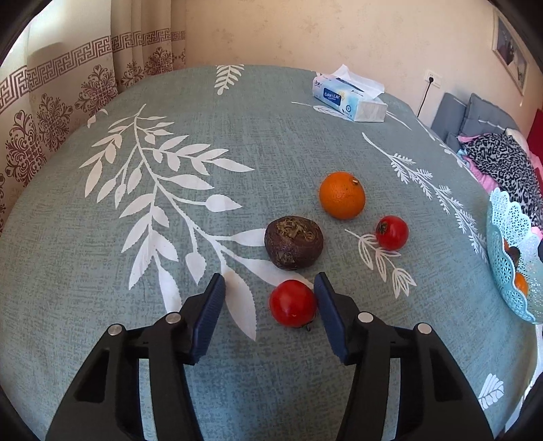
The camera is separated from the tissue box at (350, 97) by 28.0 cm.
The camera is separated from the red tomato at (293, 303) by 10.4 cm.
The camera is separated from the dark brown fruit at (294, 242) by 12.7 cm.
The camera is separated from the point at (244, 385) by 8.7 cm.
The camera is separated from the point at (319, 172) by 20.5 cm.
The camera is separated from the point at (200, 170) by 18.8 cm.
